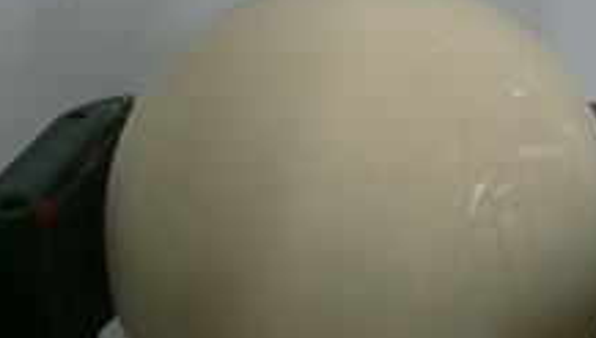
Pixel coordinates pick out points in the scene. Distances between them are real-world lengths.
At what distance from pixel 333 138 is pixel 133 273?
0.031 metres

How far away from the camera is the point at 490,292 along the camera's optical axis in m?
0.069

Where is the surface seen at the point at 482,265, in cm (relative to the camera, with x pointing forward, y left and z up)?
(6.9, -2.1, -1.1)

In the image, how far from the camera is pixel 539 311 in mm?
71

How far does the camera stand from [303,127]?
68mm

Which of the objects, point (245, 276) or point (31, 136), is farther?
point (31, 136)

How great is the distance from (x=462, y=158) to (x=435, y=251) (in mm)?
11

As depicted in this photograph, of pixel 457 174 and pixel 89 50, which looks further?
pixel 89 50

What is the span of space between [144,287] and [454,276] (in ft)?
0.123

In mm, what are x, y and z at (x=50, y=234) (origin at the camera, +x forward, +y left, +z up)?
(70, 29, -8)

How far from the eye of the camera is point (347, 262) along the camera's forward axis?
68 millimetres

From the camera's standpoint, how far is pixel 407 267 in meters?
0.068

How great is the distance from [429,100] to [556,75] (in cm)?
1.9

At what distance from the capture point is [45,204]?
70mm

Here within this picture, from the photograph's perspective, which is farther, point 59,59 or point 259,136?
point 59,59

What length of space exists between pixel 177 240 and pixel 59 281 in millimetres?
15

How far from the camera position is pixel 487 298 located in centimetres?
6.9

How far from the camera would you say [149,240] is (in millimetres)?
74

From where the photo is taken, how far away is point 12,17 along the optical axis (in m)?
0.127

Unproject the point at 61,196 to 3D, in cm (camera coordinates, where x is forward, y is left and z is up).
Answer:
(7.3, 2.9, -0.3)
